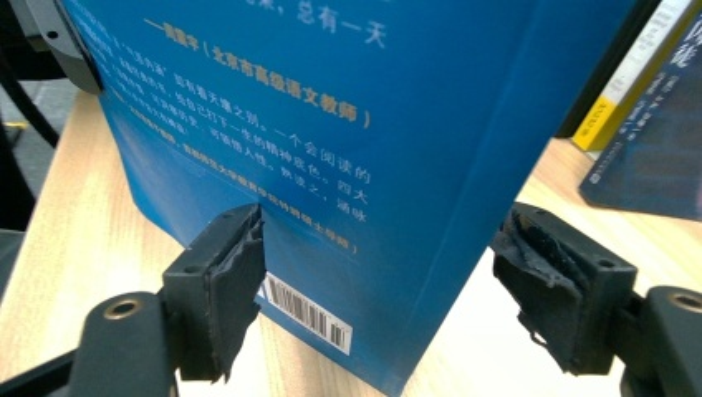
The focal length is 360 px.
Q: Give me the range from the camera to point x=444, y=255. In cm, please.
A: 6.9 centimetres.
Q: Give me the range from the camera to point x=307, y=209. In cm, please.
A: 8.5 centimetres.
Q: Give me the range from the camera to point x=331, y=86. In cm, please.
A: 6.1 centimetres.
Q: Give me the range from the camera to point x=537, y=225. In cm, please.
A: 7.8 centimetres.
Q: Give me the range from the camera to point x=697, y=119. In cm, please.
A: 18.4 centimetres.
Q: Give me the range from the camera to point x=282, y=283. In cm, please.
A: 12.5 centimetres.
